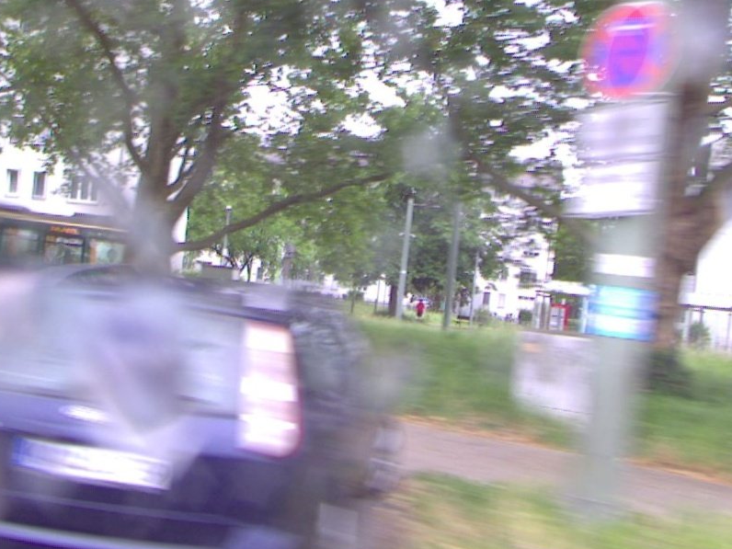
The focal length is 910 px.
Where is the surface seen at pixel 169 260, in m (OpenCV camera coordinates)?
(-4.07, -0.27, 18.68)

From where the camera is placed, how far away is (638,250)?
567cm

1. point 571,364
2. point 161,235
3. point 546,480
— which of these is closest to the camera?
point 546,480

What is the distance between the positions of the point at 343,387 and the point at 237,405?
1226mm

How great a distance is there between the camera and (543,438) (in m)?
9.66

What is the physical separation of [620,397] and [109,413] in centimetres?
344

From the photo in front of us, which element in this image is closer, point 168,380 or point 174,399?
point 174,399

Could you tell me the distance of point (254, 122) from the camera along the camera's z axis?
30.4 meters

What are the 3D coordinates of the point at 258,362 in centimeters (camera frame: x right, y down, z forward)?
(-42, 33, 350)

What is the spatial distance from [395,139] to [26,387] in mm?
18627

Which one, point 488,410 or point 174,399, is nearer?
point 174,399

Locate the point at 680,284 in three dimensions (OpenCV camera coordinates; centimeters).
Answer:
(428, 15, 1261)

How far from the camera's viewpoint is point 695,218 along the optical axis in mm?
12546

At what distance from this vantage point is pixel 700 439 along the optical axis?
9.12 metres

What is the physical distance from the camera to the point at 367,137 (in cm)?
2009

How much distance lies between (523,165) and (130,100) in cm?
951

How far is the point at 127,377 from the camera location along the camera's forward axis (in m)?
3.58

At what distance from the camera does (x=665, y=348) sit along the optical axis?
41.5 ft

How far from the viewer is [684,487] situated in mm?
8223

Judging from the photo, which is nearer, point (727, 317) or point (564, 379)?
point (564, 379)

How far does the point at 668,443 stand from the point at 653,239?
4.34 m

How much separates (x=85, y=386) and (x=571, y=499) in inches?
190

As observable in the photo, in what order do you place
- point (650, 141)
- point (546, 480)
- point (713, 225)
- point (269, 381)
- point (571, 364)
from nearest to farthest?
point (269, 381), point (650, 141), point (546, 480), point (571, 364), point (713, 225)
